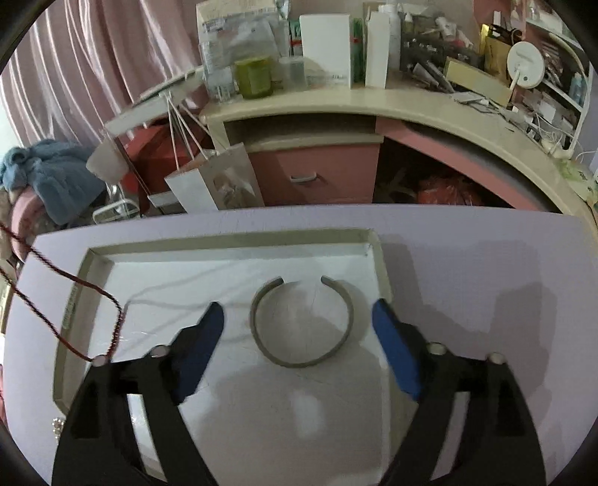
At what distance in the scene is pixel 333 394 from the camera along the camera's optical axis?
11.8cm

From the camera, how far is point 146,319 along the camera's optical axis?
15.8cm

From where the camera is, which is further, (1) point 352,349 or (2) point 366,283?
(2) point 366,283

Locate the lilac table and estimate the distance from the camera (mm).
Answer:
(467, 262), 156 mm

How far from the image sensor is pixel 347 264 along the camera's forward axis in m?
0.164

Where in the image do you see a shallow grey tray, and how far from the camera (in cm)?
(232, 242), 17.2 cm

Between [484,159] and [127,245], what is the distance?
0.596 meters

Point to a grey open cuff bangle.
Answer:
(302,324)

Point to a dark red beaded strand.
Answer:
(93, 286)

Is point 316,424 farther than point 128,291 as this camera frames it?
No

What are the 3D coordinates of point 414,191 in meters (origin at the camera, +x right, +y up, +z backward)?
(0.420, 0.185, -0.749)

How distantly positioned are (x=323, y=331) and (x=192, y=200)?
17.49 inches

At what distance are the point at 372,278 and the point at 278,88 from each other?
1.590 ft

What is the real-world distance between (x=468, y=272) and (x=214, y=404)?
21.5 centimetres

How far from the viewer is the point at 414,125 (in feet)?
1.302

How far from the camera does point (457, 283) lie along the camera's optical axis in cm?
14.8

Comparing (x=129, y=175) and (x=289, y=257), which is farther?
(x=129, y=175)

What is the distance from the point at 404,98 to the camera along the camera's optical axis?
394 millimetres

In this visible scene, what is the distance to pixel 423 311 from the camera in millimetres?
141

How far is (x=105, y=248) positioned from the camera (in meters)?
0.186

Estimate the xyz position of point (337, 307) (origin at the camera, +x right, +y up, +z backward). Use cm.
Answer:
(2.6, -4.3, -14.9)
